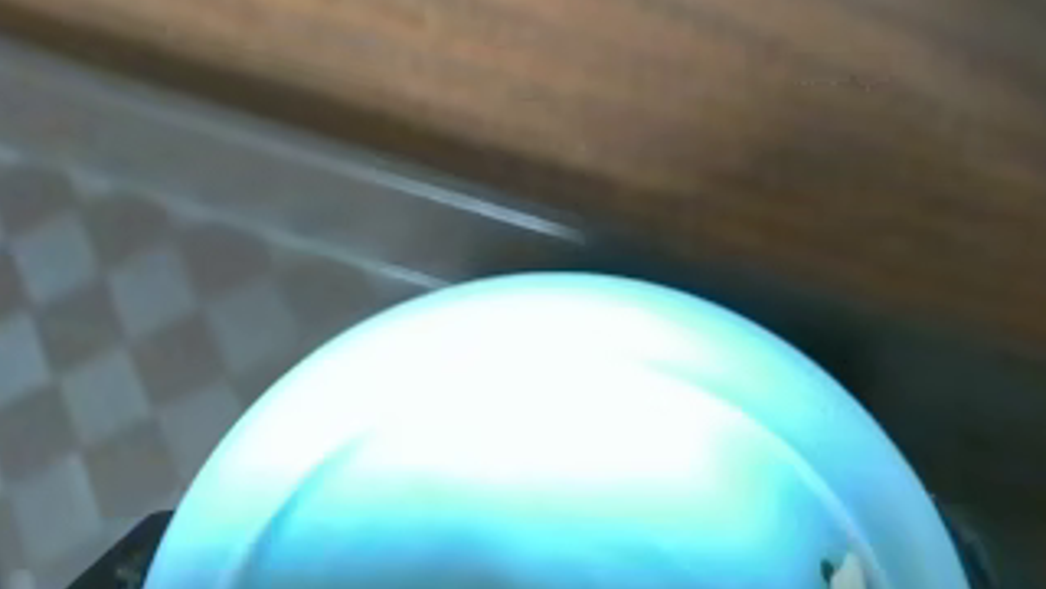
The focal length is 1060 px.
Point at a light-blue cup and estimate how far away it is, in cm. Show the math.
Pixel: (560, 574)
Opposite edges: (165, 539), (949, 539)
Size in pixels = 949 - 165 = 784 px
Physical size ≈ 5.8 cm
Distance from the camera = focal length · physical size / size in pixels = 1060 · 5.8 / 784 = 7.8 cm
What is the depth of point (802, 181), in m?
0.169
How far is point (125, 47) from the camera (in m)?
0.183
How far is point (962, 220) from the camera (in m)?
0.165
